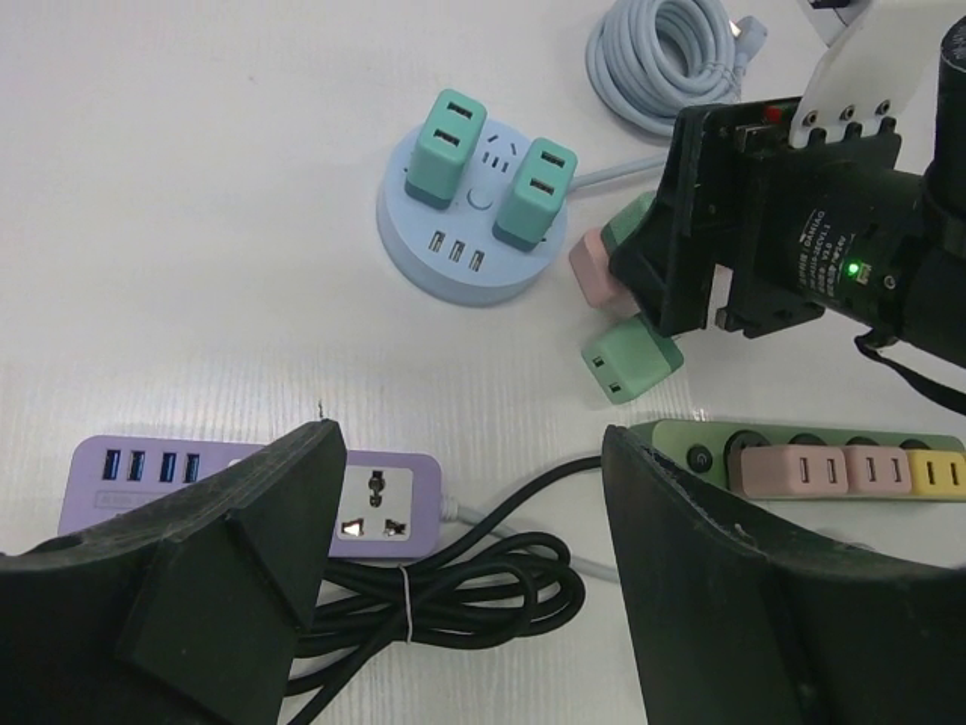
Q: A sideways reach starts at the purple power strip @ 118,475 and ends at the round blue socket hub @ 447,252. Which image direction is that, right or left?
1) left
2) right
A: 2
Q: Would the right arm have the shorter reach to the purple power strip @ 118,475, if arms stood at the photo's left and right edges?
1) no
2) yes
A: 1
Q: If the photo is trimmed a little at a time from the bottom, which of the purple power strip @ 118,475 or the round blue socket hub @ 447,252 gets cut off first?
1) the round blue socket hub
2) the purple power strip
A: 2
